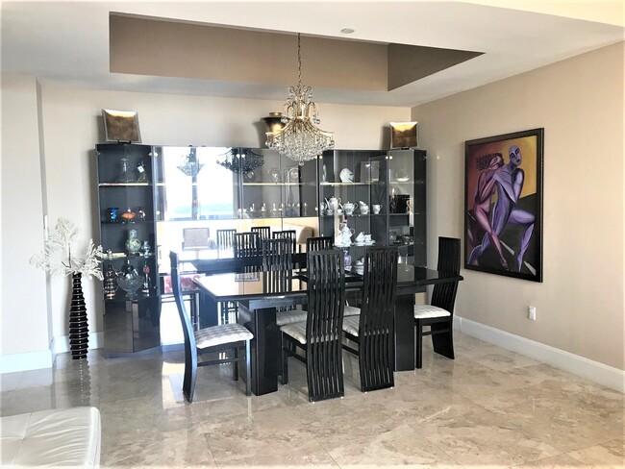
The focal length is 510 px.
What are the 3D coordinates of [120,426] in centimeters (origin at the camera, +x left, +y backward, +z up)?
(127, -337, -127)

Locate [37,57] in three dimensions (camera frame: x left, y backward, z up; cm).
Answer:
(211, -391, 136)

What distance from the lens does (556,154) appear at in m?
4.39

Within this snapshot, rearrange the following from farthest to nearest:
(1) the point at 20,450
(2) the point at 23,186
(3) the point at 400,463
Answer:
(2) the point at 23,186, (3) the point at 400,463, (1) the point at 20,450

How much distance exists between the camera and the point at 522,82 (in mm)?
4727

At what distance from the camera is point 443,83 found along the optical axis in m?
5.14

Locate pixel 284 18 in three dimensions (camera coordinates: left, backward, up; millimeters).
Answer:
(180, -3236, 1372)

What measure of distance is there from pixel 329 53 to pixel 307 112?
1321 millimetres

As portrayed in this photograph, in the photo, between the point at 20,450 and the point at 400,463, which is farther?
the point at 400,463

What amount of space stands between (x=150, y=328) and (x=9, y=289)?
4.24ft

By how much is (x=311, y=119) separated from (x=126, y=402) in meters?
2.84

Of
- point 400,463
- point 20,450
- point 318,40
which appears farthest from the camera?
point 318,40

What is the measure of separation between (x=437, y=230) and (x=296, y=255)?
171 centimetres

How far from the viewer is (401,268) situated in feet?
15.9

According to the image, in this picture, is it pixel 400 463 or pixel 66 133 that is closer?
pixel 400 463

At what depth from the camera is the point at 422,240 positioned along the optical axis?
619 cm

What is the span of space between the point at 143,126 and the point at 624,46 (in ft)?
14.4

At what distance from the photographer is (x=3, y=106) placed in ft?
14.5

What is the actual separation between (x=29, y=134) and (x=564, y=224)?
4718 millimetres

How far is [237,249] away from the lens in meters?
5.40

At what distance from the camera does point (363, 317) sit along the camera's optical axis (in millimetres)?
3902

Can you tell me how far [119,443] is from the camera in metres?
3.12

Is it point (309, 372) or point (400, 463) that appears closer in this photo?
point (400, 463)
